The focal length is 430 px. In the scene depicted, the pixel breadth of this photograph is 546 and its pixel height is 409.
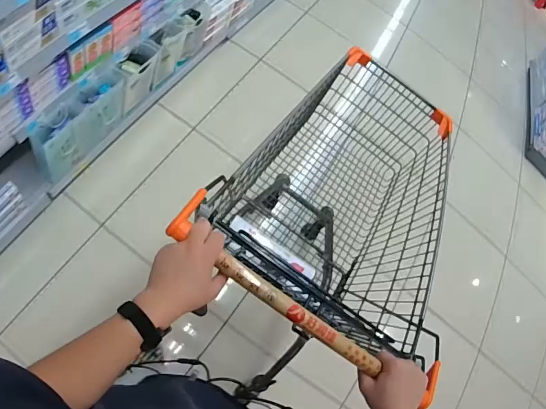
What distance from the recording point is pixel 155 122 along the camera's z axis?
1.722 m

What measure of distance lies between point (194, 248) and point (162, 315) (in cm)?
10.0

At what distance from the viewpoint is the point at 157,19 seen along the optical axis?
57.90 inches

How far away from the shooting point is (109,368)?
43.4 cm

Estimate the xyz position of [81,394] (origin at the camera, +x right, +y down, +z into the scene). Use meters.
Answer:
(-0.196, 0.215, 0.397)

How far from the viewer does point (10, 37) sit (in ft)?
2.764

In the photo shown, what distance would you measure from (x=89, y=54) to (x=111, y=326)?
1076 millimetres

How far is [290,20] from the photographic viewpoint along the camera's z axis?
2.539 m

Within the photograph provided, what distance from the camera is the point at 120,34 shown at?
4.291ft

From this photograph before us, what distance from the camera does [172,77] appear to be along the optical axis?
1.727m

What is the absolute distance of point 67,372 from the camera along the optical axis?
15.66 inches

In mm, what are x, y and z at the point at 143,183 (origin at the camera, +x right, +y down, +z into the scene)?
(-518, -85, 1644)

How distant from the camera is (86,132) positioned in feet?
4.444

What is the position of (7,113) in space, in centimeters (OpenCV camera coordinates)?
(-77.2, -26.6, 105.0)
